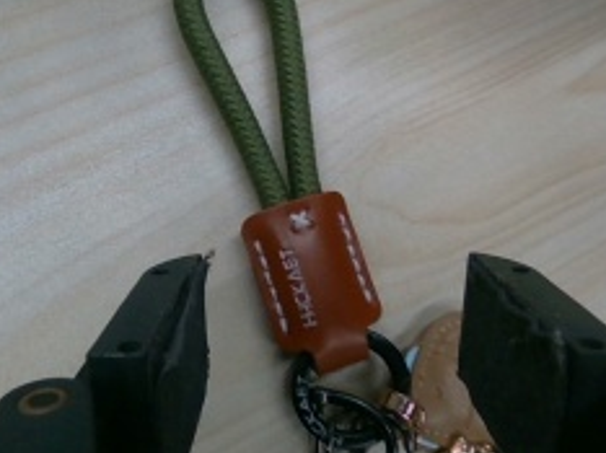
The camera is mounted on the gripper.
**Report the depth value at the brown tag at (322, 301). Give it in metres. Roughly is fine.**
0.13 metres.

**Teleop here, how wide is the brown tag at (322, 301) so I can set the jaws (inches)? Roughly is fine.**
1 inch or so.

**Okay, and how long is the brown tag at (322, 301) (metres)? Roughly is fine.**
About 0.04 metres, I think.

